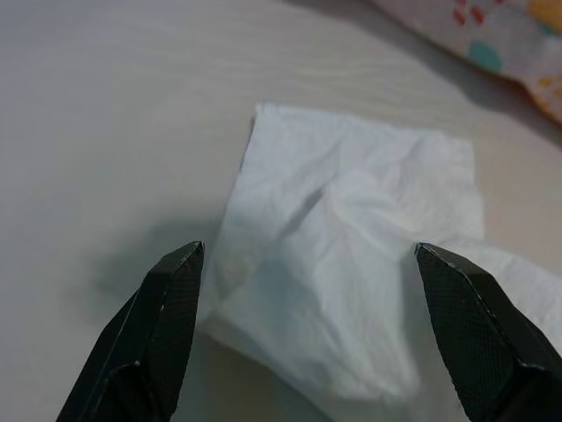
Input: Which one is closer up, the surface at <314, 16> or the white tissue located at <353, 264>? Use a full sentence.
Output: Measured from the camera, the closer of the surface at <314, 16> and the white tissue located at <353, 264> is the white tissue located at <353, 264>.
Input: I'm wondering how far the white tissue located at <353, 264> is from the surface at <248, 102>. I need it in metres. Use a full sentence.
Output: As the crow flies, the surface at <248, 102> to the white tissue located at <353, 264> is 0.103 m.
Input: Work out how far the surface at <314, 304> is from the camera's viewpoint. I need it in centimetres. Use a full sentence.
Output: The range from the camera to the surface at <314, 304> is 9.7 cm.
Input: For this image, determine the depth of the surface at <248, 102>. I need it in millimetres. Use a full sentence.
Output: From the viewpoint of this photo, the surface at <248, 102> is 173 mm away.
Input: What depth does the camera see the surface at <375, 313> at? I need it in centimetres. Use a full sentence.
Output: The camera is separated from the surface at <375, 313> by 9.8 cm.
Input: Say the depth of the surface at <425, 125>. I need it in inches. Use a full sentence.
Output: Along the camera's viewing axis, the surface at <425, 125> is 6.2 in out.
